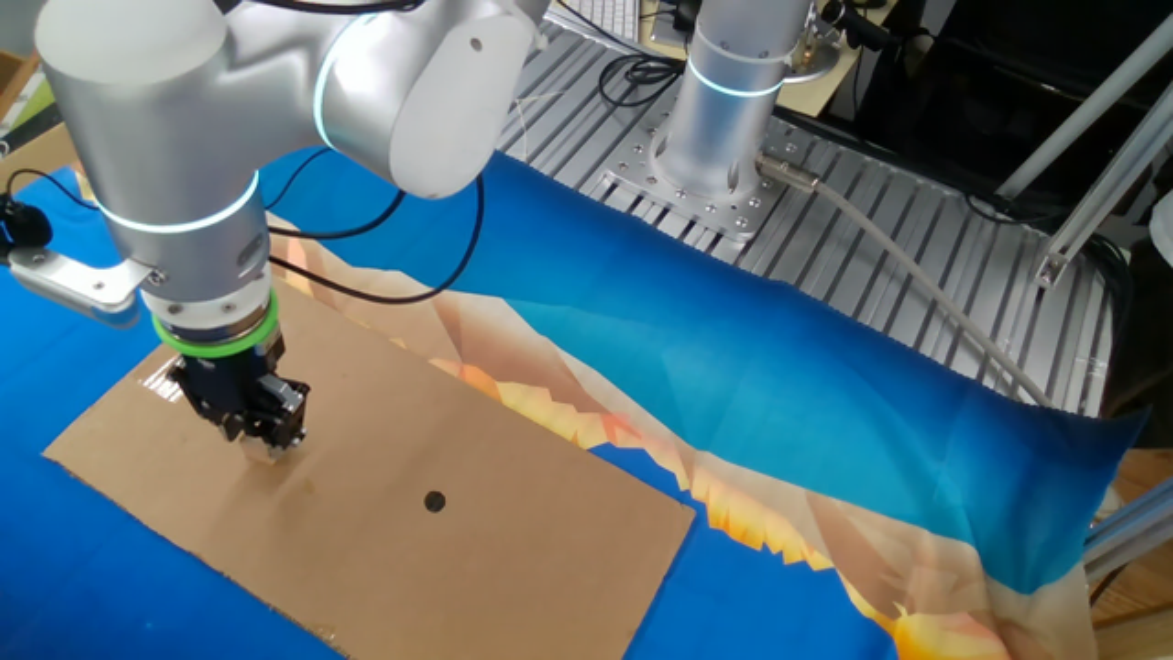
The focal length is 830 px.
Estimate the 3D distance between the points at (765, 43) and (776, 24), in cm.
2.5
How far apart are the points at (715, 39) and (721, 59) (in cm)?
2.4
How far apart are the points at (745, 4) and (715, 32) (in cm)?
5.3
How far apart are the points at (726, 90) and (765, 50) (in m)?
0.069
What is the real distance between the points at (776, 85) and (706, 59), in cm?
9.3
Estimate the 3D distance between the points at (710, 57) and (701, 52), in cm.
1.8
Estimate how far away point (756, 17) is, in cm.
93.7
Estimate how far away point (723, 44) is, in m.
0.978
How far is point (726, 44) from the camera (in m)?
0.975
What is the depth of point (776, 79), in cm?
101.5
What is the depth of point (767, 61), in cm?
98.2
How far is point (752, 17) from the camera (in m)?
0.939
